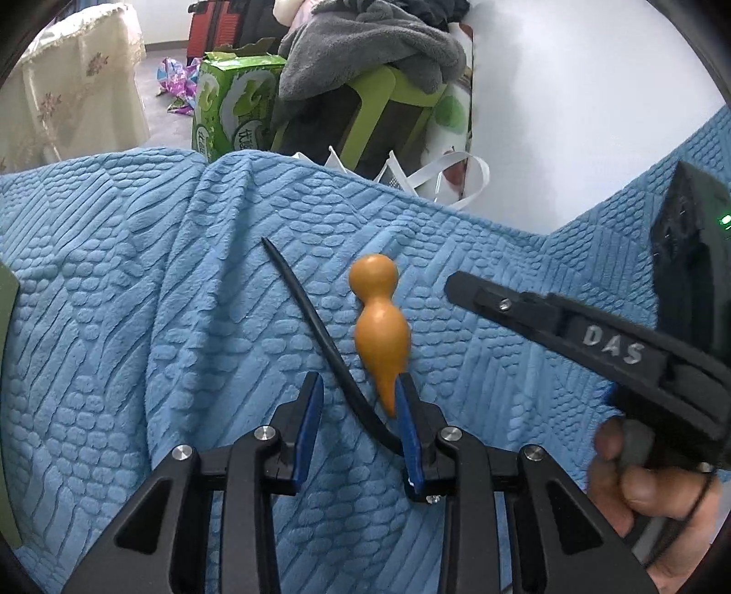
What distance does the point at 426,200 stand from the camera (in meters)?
0.243

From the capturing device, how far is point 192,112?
2.371 ft

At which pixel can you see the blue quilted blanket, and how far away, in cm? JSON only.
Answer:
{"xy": [137, 297], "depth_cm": 11.3}

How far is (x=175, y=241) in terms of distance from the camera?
0.131 m

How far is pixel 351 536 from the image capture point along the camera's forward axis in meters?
0.108

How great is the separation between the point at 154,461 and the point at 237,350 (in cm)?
7.0

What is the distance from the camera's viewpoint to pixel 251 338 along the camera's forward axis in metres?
0.132

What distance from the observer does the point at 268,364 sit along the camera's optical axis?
0.130 metres

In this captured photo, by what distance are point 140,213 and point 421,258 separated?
0.199 metres

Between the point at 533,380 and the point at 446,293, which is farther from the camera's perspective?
the point at 533,380

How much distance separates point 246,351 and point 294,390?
0.030 m

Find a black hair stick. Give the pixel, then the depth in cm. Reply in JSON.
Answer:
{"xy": [326, 342], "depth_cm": 14.1}

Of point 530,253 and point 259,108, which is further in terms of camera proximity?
point 259,108

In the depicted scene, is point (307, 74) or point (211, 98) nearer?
point (307, 74)

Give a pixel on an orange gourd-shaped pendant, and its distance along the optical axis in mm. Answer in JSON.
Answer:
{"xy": [379, 329], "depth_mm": 136}

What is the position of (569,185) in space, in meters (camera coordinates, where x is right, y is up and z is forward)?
(0.342, 0.197, 0.332)

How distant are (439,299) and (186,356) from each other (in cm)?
16.6

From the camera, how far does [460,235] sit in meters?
0.245

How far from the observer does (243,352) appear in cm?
12.7

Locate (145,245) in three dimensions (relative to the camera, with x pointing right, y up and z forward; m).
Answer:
(-0.122, 0.035, 0.125)
